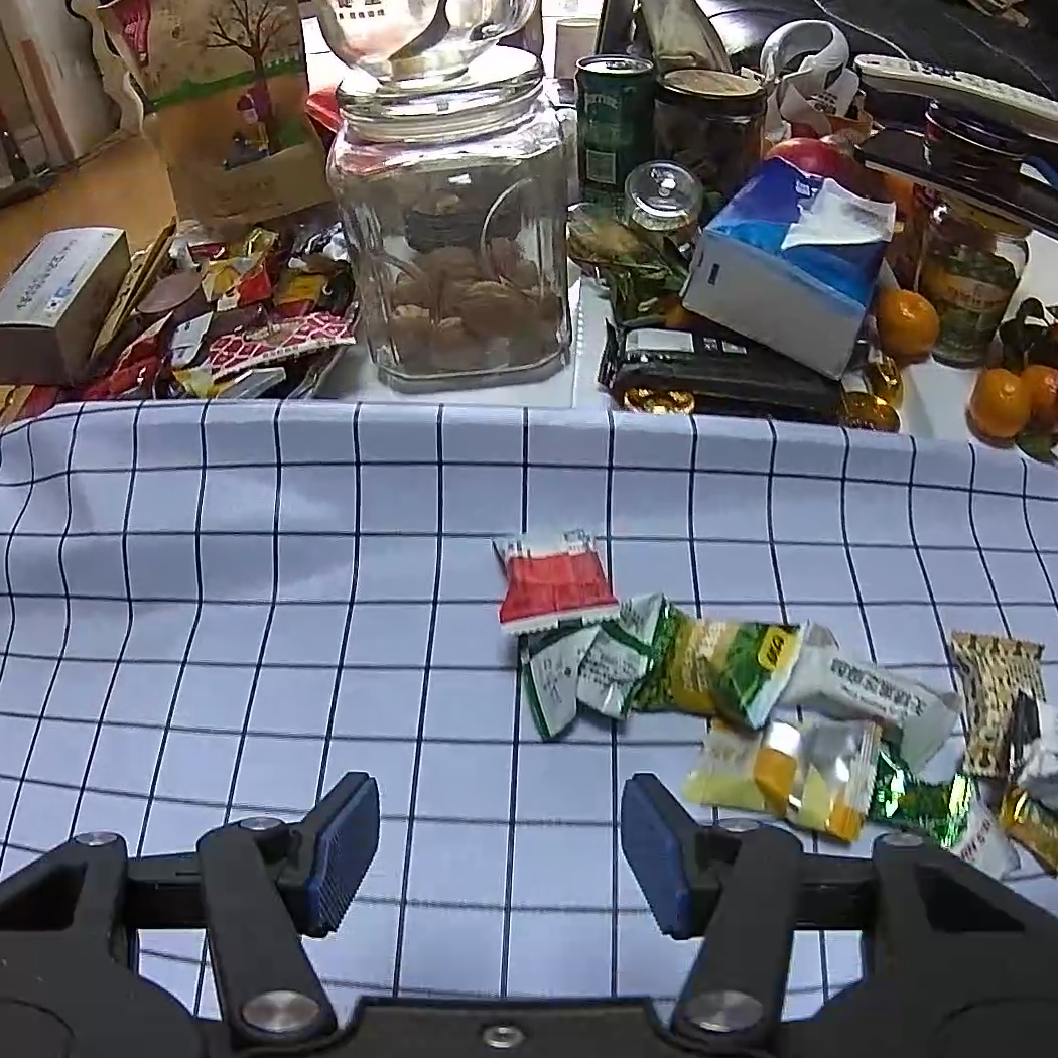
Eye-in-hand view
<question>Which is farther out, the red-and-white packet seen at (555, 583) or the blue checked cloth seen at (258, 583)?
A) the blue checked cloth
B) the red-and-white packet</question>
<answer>A</answer>
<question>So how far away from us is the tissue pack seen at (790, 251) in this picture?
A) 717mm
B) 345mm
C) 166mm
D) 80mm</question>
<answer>B</answer>
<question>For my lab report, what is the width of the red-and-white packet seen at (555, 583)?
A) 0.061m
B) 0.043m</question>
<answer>B</answer>
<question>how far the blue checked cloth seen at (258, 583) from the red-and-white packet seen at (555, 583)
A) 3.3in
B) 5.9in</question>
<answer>B</answer>
